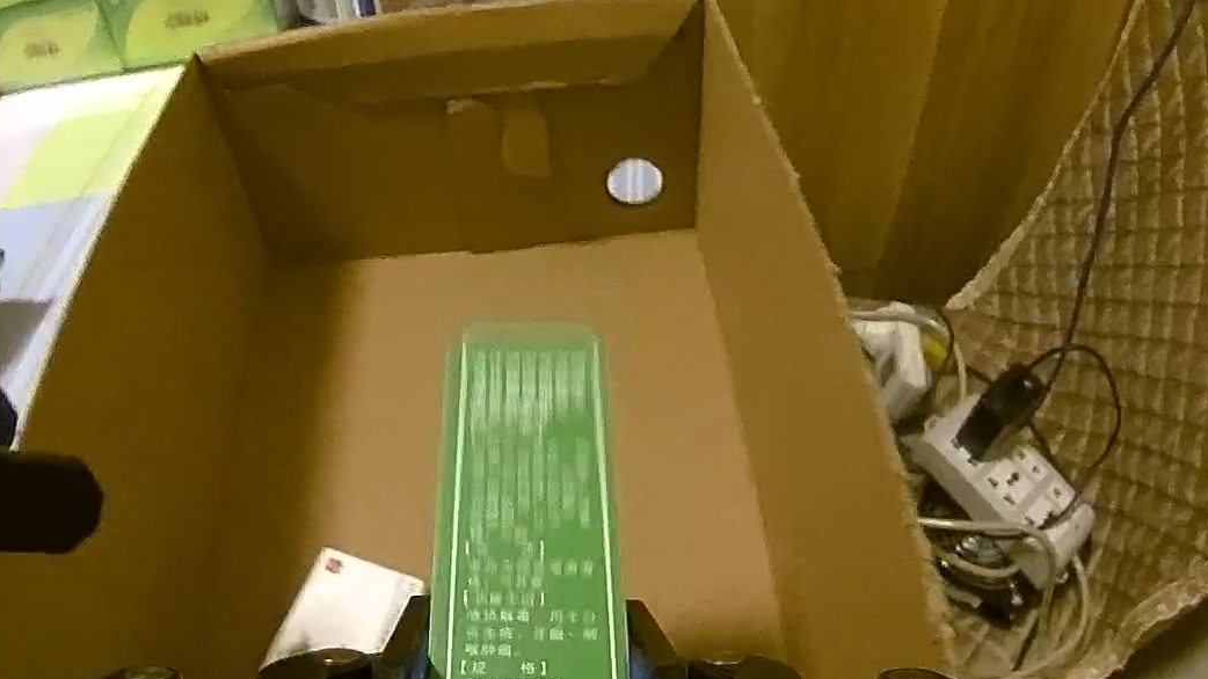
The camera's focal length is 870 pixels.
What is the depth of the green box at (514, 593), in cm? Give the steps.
True span ~ 2.6 cm
Endpoints: (433, 593), (621, 593)
Span in pixels = 621 - 433 = 188 px
Distance = focal length * true span / span in pixels = 870 * 2.6 / 188 = 12.0 cm
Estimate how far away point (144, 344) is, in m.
0.28
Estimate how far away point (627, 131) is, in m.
0.36
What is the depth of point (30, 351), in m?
0.41
